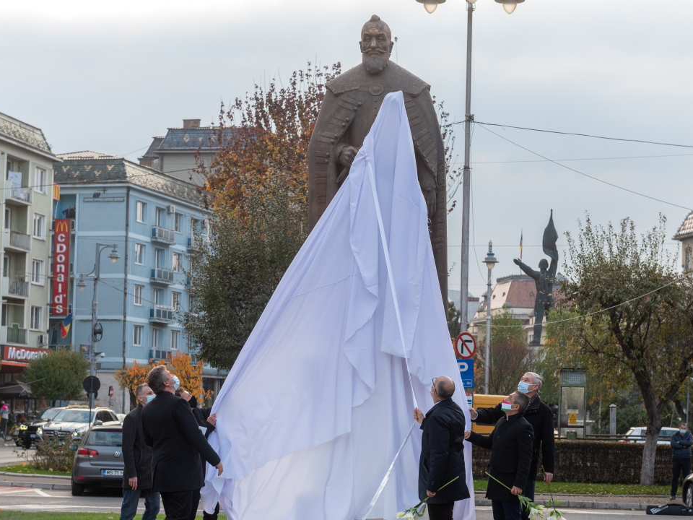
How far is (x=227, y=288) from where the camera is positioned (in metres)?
32.1

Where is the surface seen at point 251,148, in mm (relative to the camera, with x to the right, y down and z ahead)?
(-3241, -3813, 39037)

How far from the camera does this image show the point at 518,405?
1058 centimetres

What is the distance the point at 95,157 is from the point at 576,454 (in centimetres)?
5697

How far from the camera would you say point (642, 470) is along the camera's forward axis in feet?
93.9

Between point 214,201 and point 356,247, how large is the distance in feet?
98.9

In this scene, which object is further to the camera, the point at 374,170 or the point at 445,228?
the point at 445,228

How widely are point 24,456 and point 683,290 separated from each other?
19657 millimetres

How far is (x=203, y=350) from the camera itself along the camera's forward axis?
33.1 metres

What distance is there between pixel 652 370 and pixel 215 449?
20.8 meters

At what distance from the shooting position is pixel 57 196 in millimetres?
69818

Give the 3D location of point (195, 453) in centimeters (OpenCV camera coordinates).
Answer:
(-127, 163, 961)

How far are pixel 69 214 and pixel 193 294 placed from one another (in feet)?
146

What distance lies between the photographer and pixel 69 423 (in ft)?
132

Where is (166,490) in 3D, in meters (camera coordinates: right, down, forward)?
(-1.49, 1.91, 9.50)

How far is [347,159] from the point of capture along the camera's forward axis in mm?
12038

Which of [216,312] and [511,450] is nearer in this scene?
[511,450]

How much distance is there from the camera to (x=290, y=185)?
33.4m

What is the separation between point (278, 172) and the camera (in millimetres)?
35529

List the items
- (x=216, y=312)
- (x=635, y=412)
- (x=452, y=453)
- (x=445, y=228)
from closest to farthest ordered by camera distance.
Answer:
(x=452, y=453) → (x=445, y=228) → (x=216, y=312) → (x=635, y=412)

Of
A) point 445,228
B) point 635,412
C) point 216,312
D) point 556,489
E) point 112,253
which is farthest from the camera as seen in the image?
point 635,412

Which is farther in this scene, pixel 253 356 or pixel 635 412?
pixel 635 412

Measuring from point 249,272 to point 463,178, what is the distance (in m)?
6.59
